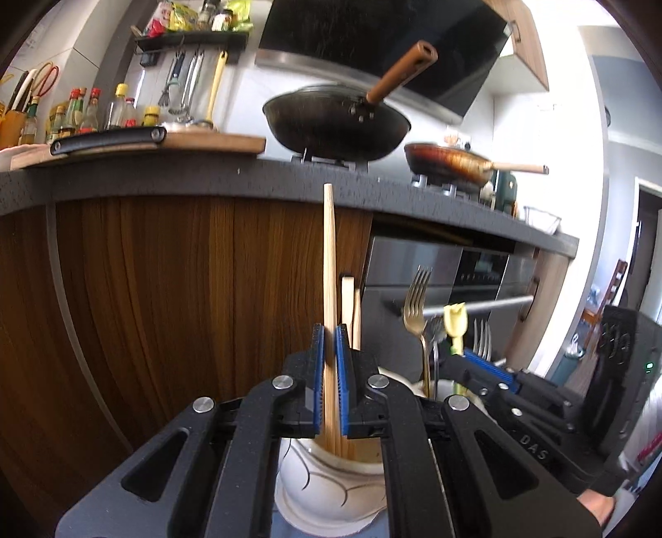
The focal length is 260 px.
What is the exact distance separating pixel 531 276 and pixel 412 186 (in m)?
0.57

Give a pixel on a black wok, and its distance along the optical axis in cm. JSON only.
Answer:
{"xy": [337, 124], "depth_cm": 43.6}

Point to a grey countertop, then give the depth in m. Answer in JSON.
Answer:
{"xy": [207, 178], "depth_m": 0.235}

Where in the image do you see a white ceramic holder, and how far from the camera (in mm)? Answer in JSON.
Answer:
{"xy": [327, 484], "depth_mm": 100}

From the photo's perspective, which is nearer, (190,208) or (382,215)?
(190,208)

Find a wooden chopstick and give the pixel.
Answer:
(329,265)

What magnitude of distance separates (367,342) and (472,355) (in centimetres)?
26.9

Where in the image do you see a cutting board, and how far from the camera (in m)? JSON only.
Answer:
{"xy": [137, 145], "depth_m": 0.154}

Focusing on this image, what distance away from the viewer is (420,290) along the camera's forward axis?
21.6 centimetres

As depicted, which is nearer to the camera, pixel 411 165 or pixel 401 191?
pixel 401 191

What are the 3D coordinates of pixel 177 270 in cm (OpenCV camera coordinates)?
(-18.9, -0.2, 28.0)

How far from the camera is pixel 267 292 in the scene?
332 mm

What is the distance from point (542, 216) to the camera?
0.71m

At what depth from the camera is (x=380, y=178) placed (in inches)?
11.81

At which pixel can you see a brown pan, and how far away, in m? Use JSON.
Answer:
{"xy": [449, 164], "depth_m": 0.625}

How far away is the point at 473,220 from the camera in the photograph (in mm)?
378

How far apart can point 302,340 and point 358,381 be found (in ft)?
1.00

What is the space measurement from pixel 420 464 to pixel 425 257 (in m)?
0.39

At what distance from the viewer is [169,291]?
28.4 cm

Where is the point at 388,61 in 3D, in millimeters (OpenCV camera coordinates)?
(215, -745, 657)

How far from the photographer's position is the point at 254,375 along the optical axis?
371 millimetres

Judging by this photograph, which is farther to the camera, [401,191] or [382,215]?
[382,215]

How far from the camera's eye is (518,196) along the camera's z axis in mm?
954
